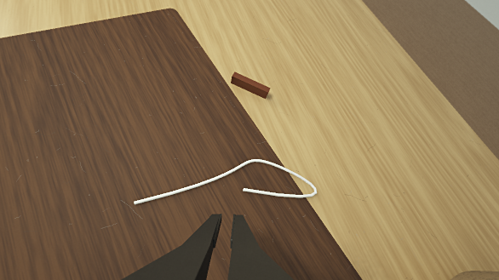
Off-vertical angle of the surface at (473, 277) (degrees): 6
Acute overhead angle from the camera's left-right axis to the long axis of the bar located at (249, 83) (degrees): 22
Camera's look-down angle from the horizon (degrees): 63
